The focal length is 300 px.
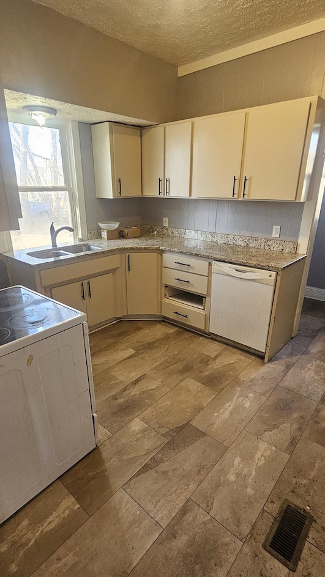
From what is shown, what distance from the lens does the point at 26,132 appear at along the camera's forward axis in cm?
283

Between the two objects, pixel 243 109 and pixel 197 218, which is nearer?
pixel 243 109

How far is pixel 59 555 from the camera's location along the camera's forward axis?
50.3 inches

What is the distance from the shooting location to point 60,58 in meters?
2.35

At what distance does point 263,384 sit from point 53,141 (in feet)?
10.1

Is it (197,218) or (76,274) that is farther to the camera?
(197,218)

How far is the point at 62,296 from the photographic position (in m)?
2.76

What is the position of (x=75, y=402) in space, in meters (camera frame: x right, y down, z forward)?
(-0.46, 0.61, 1.57)

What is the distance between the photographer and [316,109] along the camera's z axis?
2359 millimetres

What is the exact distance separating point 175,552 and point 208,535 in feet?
0.56

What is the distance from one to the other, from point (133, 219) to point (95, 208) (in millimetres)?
599

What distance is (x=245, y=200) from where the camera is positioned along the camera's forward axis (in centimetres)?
285

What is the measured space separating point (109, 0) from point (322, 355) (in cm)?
334

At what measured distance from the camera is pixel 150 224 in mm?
4026

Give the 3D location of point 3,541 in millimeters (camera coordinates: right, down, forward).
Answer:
(-717, 1147, 1319)

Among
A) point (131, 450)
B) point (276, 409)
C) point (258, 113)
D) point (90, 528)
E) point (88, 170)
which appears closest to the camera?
point (90, 528)

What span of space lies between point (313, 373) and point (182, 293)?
157 centimetres

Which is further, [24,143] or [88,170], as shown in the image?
[88,170]

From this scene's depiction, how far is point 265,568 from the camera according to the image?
125cm

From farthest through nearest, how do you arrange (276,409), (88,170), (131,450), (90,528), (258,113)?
(88,170) → (258,113) → (276,409) → (131,450) → (90,528)

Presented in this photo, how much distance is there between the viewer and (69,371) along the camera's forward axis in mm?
1509

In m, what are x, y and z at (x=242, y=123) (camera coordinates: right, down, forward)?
(0.70, -1.45, 2.68)

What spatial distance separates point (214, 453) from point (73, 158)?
121 inches
